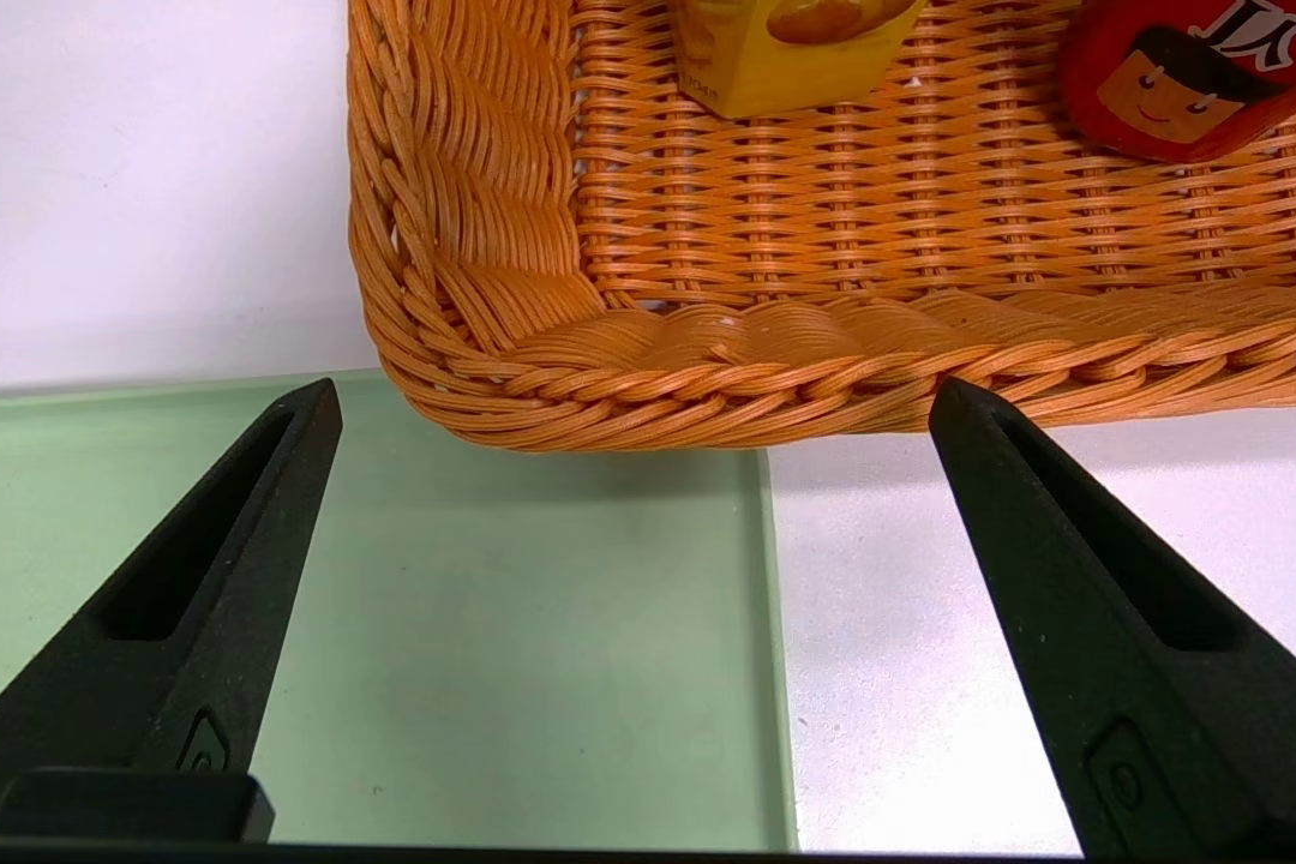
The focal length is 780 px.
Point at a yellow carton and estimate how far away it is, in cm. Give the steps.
Position in the image: (775, 55)
Opposite edges: (677, 59), (892, 59)
Size in pixels = 892 − 677 = 215 px
Physical size ≈ 5.5 cm
Distance from the camera = focal length × physical size ÷ size in pixels = 780 × 5.5 ÷ 215 = 20.0 cm
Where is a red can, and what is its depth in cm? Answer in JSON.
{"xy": [1186, 70], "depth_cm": 17.0}
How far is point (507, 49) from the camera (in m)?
0.199
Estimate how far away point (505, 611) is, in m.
0.226
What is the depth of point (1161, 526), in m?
0.216
